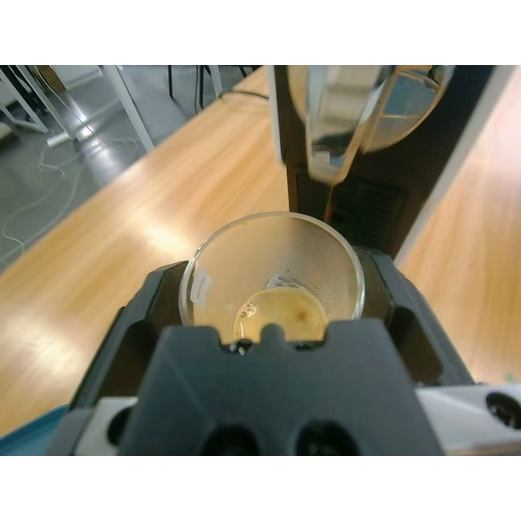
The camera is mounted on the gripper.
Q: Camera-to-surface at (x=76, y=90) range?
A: 256.7 centimetres.
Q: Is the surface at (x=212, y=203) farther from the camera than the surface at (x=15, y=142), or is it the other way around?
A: The surface at (x=15, y=142).
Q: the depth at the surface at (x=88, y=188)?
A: 167.1 centimetres.
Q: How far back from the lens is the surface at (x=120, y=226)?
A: 31.9 centimetres.
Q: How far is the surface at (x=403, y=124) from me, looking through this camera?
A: 10.0 centimetres.
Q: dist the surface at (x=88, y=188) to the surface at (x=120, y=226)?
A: 179.0 centimetres.
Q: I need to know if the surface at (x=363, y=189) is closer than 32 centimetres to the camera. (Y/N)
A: Y.
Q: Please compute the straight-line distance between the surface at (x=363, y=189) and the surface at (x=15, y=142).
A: 348.5 centimetres.
